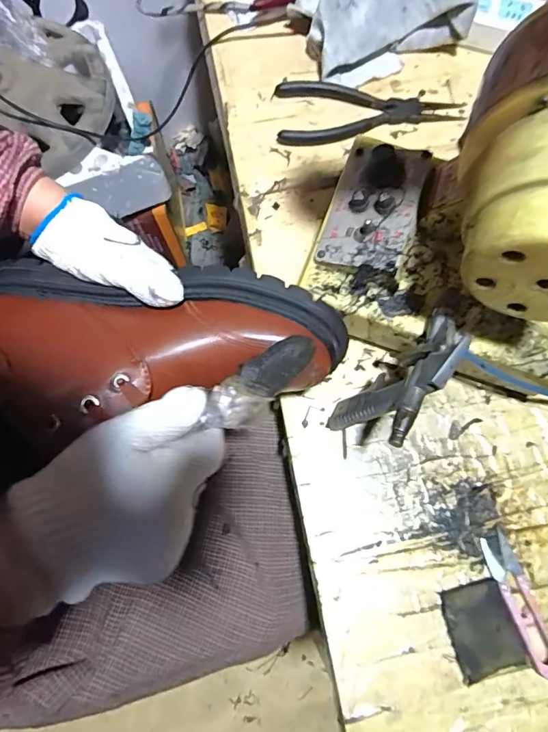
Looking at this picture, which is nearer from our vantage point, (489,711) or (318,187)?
(489,711)

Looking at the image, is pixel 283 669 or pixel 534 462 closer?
pixel 534 462

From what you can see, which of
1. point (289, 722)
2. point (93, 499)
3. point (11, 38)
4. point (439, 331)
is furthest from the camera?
point (289, 722)

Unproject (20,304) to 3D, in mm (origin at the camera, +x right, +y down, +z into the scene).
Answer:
(-184, -45, 319)

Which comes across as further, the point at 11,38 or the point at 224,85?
the point at 11,38

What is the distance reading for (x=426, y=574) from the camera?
13.50 inches

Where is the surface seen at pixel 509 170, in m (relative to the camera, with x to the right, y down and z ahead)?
(0.121, -0.101, 0.226)

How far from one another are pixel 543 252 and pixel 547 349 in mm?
149

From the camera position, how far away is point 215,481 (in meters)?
0.392

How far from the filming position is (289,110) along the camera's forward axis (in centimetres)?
47.2

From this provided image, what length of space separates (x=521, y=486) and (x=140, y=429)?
1.018 feet

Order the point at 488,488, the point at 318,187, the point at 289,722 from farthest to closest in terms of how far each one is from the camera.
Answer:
1. the point at 289,722
2. the point at 318,187
3. the point at 488,488

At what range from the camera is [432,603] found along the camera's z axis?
0.338 m

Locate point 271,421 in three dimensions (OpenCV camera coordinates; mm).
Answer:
(-2, 54, 426)

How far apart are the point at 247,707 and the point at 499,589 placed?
0.638 metres

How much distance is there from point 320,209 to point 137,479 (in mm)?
319

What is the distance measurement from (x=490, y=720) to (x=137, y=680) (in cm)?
26.6

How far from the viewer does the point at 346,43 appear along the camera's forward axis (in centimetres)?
44.9

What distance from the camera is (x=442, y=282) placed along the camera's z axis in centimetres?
35.2

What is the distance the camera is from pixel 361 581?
1.118 feet

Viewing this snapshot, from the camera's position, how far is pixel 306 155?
1.477ft

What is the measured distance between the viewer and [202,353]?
11.71 inches

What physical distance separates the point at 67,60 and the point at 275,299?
1.994ft
